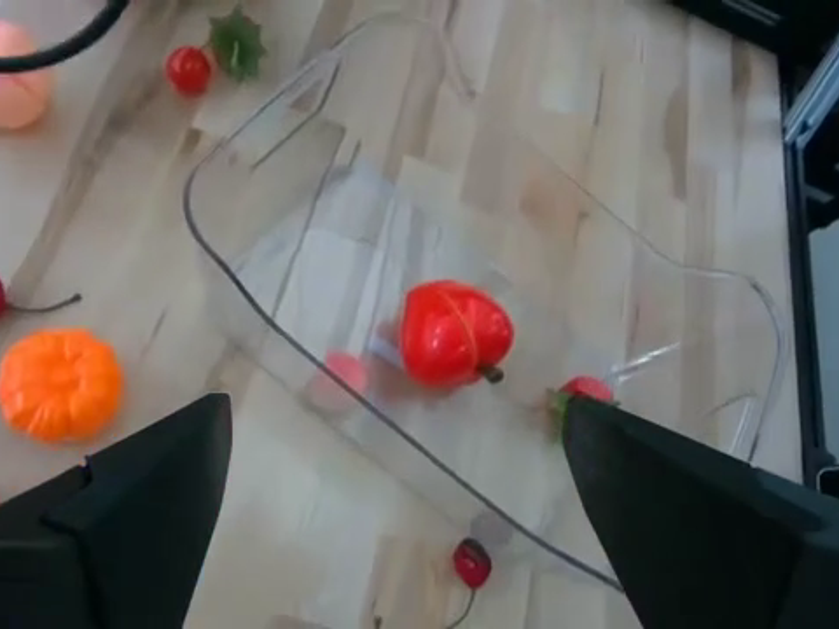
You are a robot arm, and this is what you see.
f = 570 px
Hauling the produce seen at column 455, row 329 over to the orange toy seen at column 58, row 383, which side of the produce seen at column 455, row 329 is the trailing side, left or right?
right
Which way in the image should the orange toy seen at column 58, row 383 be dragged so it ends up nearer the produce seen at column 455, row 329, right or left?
right
